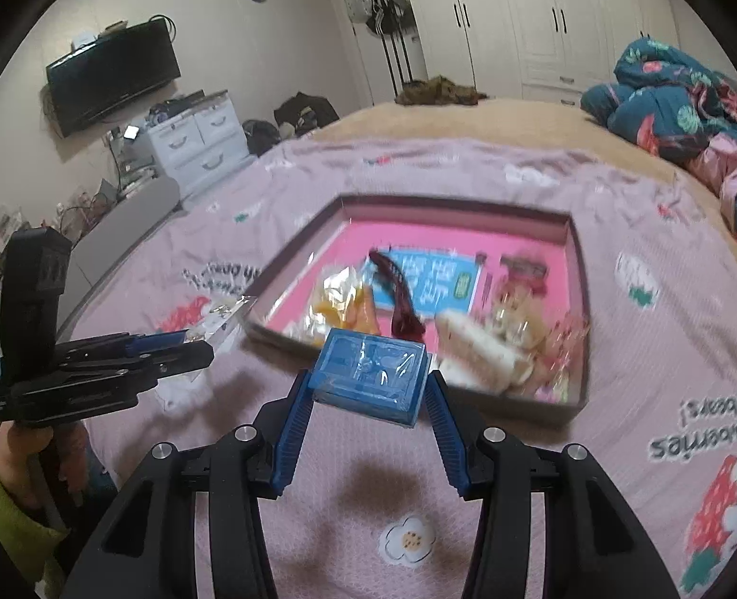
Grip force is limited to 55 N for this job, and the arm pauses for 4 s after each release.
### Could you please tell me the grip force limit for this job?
55 N

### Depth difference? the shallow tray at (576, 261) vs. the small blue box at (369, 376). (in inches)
5 in

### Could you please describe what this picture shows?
A black gripper holds a small blue item over a bed with a patterned pink cover, where an open box with a pink inside holds several packaged items, while another gripper reaches in from the left.

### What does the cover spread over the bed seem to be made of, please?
It seems to be made of soft fabric.

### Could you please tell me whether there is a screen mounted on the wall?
Yes, there is a dark screen on the wall.

